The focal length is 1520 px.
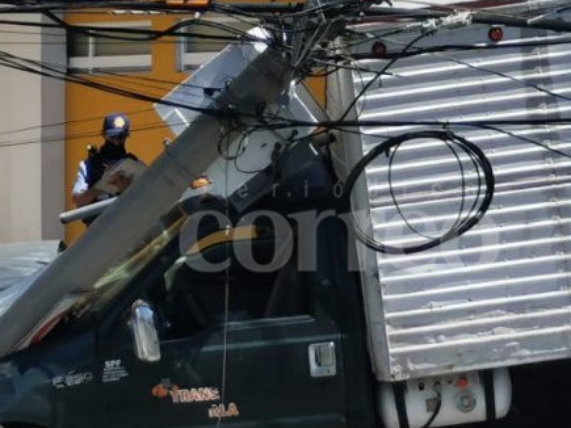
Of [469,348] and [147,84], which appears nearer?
[469,348]

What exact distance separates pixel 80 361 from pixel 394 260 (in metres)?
1.70

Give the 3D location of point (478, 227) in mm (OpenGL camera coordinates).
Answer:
(1010, -72, -7903)

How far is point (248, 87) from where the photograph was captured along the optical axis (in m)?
7.95

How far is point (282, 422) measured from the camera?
26.0 feet

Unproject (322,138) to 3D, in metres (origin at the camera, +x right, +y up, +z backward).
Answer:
(0.20, 0.41, -8.22)

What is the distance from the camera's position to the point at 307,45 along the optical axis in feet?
25.6

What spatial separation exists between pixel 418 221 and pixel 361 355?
2.54 feet

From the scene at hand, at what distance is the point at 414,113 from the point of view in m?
7.89

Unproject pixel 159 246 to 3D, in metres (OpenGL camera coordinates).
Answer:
(-0.66, -0.17, -8.03)

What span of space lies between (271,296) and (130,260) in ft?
2.66

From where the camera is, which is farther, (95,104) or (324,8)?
(95,104)

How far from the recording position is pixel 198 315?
791 centimetres

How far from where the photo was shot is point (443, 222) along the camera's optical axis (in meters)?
7.88

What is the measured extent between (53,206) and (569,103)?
820 cm

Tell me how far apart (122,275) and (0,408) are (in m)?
0.95

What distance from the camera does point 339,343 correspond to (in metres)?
7.97

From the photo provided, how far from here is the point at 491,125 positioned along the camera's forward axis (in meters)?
7.87

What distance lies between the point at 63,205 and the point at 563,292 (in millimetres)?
8165

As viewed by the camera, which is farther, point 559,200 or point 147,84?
point 147,84

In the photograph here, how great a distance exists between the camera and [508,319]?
25.9ft
